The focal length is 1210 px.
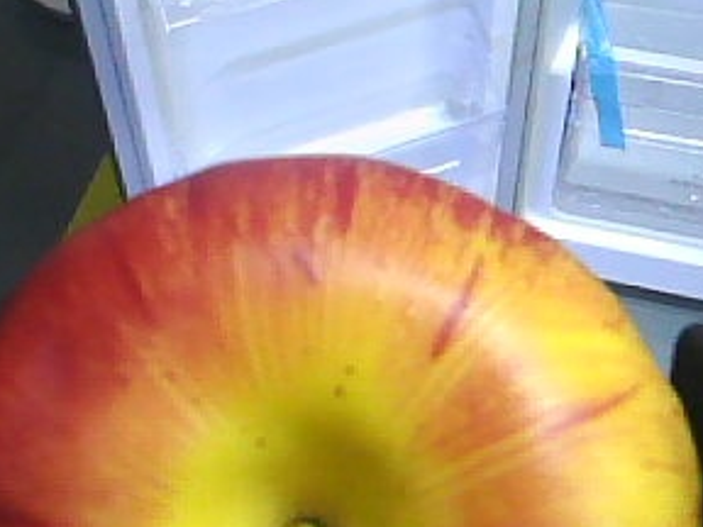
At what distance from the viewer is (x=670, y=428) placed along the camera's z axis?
0.10 metres

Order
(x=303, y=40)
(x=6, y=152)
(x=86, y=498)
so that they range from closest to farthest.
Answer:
(x=86, y=498) < (x=303, y=40) < (x=6, y=152)

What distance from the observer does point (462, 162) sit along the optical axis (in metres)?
1.10

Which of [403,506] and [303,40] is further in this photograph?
[303,40]

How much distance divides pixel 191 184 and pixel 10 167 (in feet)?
5.11

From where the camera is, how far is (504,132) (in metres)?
1.10

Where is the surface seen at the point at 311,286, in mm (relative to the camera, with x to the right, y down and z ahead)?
(-3, 2, 98)

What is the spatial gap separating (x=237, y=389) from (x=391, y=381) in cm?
1.2

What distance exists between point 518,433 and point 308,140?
0.94m

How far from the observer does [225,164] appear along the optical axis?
0.360 ft

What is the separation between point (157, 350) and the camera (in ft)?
0.32

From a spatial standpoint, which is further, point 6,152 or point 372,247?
point 6,152

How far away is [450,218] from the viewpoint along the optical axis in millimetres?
103

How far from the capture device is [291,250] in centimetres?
9.9

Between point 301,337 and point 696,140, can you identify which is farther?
point 696,140

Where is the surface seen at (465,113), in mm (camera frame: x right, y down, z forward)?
(100, -133, 1059)

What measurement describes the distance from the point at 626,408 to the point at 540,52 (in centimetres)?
101.9

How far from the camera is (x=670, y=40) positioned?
1489mm

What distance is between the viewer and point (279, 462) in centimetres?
9.9

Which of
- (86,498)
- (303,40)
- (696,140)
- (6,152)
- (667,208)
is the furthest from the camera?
(6,152)

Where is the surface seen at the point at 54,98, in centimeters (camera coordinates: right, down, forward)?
(-41.6, -23.0, 166.3)

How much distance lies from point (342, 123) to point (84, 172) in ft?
2.15
